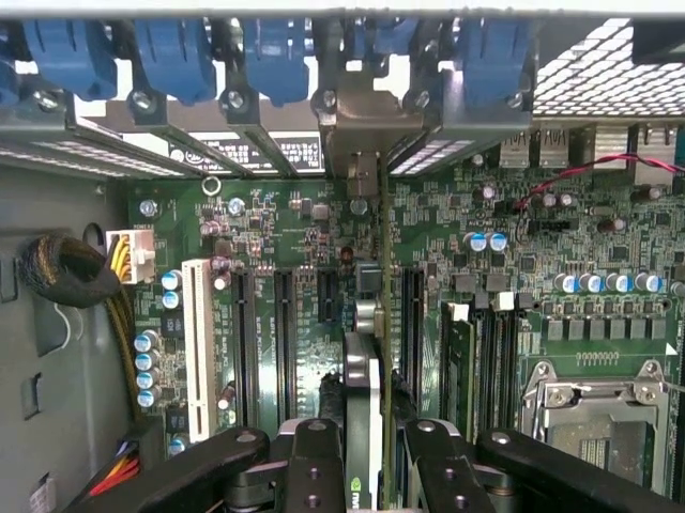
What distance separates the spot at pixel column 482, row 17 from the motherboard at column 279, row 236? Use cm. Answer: 15.8
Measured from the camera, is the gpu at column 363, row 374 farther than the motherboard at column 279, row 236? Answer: no
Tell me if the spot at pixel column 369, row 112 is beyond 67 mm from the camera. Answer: yes
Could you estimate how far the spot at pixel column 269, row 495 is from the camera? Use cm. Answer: 9.2
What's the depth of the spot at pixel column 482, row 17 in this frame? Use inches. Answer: 2.1
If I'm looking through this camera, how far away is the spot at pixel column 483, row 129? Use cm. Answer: 9.4
